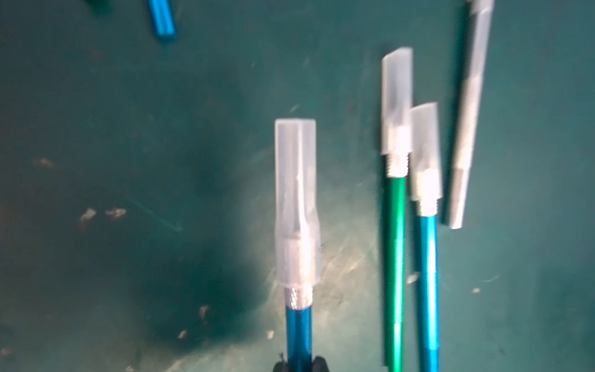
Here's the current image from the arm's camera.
By my estimate, the carving knife near <298, 337> is 8.4 centimeters from the camera.
Between the surface at <360, 119> and the surface at <594, 344>, the nearer to the camera turns out to be the surface at <360, 119>.
Between the surface at <176, 356> and the surface at <349, 349>, the one lying at greater depth is the surface at <349, 349>.
The distance separating the surface at <349, 349> and the carving knife near <298, 337> is roughly 6.6 centimeters.
In the comparison between the surface at <542, 77> and the surface at <225, 371>, the closer to the camera is the surface at <225, 371>.
Along the camera's viewing axis, the surface at <101, 368> is 10.8 centimeters out.
The direct distance between the surface at <225, 371> and the surface at <542, 77> works out to 20.8 centimeters.
